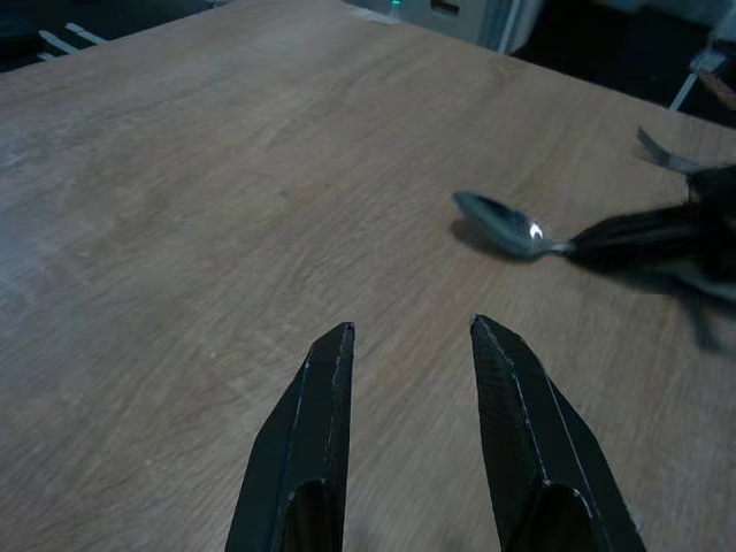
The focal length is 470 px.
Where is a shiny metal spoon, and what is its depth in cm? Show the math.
Position in the image: (507, 227)
Edges: (453, 195), (547, 253)
Span in pixels = √((547 − 453)² + (253 − 195)²) = 110 px
True span ≈ 7.0 cm
Depth = focal length × true span / span in pixels = 470 × 7.0 / 110 = 29.9 cm
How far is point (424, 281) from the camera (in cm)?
27.2
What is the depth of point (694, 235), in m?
0.271
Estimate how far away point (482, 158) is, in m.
0.368
